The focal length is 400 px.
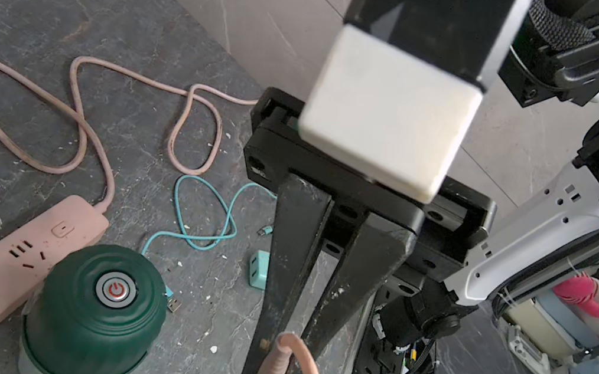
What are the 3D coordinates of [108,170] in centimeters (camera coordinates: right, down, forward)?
(-21.3, -1.6, 46.0)

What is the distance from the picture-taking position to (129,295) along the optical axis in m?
0.280

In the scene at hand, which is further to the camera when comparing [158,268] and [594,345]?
[594,345]

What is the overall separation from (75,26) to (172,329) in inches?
16.66

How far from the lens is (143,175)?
493 mm

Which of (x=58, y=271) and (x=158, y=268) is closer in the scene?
(x=58, y=271)

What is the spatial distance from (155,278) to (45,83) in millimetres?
320

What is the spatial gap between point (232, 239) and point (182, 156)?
129mm

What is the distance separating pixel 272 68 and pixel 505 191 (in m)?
0.520

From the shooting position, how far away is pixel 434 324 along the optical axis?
512 millimetres

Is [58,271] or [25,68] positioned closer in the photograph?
[58,271]

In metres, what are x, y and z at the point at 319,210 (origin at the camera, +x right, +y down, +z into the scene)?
(0.007, 0.008, 0.137)

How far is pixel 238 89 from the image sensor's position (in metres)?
0.731

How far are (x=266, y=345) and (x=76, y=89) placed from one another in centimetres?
46.1

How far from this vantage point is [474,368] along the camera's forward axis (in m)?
0.664

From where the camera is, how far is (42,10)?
1.823 ft

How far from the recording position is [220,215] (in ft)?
1.728

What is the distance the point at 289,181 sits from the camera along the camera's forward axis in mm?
139

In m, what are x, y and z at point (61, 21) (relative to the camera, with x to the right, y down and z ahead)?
(-0.317, -0.206, 0.566)

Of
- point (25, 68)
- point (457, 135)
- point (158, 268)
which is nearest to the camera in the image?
point (457, 135)

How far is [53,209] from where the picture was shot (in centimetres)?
37.4

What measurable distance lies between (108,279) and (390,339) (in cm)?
40.1

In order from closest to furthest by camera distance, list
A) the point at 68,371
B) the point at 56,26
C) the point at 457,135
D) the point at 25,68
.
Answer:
the point at 457,135 < the point at 68,371 < the point at 25,68 < the point at 56,26
